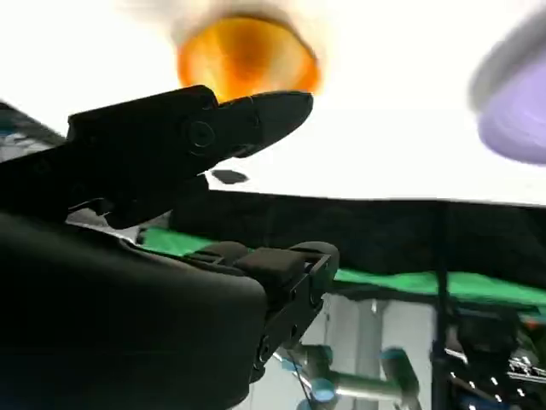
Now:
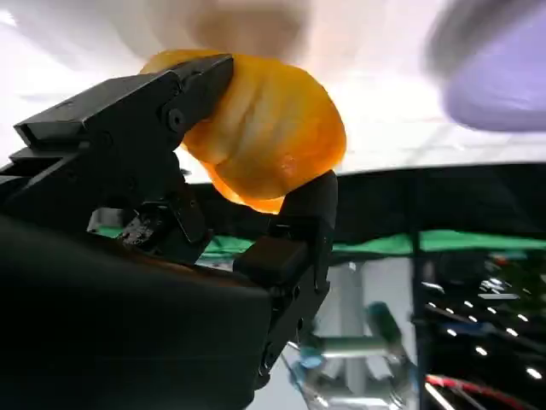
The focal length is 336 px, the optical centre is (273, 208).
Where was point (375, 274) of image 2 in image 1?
[397, 318]
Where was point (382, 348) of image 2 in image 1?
[396, 395]
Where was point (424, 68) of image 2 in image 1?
[468, 99]
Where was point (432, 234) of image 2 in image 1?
[460, 276]
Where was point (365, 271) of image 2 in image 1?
[387, 314]
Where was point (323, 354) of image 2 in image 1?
[336, 390]
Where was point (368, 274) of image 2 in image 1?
[389, 317]
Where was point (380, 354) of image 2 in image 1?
[393, 401]
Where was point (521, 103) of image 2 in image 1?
out of view
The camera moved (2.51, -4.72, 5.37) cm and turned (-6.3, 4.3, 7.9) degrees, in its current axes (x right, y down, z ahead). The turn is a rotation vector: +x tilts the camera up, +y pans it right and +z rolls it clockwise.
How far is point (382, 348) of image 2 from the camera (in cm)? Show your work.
Same point in image 1: (396, 395)
Lens distortion: small
Corrected for the turn = (396, 395) rotated by (6.3, -4.3, -7.9) degrees = (383, 330)
Shift in y = 330 − 348 = -18 px
Pixels from centre = 330 − 208 = 122 px
Depth = (focal length × move down − pixels from centre × move ahead) ÷ shift = (336 × (-4.72) − 122 × 5.37) ÷ (-18) = (-1585.92 − 655.14) ÷ (-18) = -2241.06 ÷ (-18) = 124.5 cm
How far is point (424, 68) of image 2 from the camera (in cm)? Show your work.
Same point in image 1: (468, 99)
Lens distortion: small
Corrected for the turn = (468, 99) rotated by (6.3, -4.3, -7.9) degrees = (425, 37)
Shift in y = 37 − 68 = -31 px
Pixels from centre = 37 − 208 = -171 px
Depth = (focal length × move down − pixels from centre × move ahead) ÷ shift = (336 × (-4.72) − (-171) × 5.37) ÷ (-31) = (-1585.92 − (-918.27)) ÷ (-31) = -667.65 ÷ (-31) = 21.5 cm
